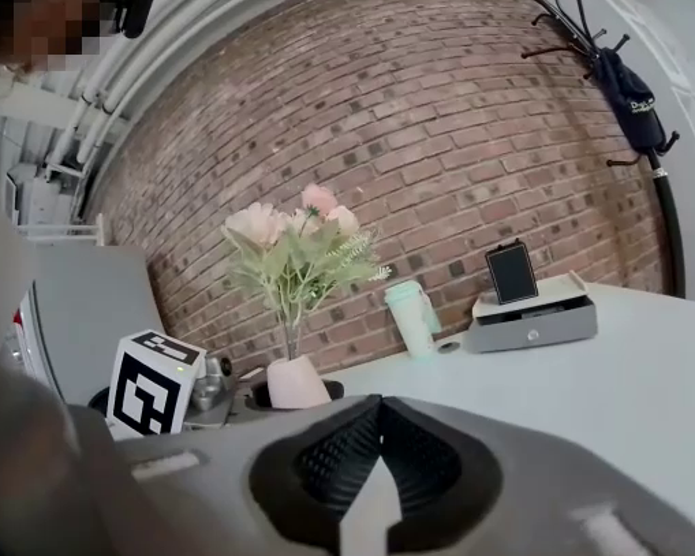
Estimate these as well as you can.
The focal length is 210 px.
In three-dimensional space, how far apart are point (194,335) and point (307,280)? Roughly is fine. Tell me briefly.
A straight line from point (194,335) to point (307,280) would be 89 centimeters long.
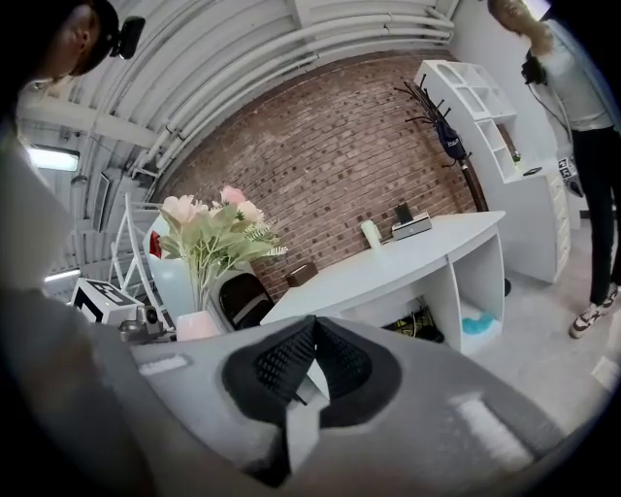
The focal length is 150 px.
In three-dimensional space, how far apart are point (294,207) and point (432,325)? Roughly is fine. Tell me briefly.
A straight line from point (294,207) to point (432,325) would be 140 centimeters long.
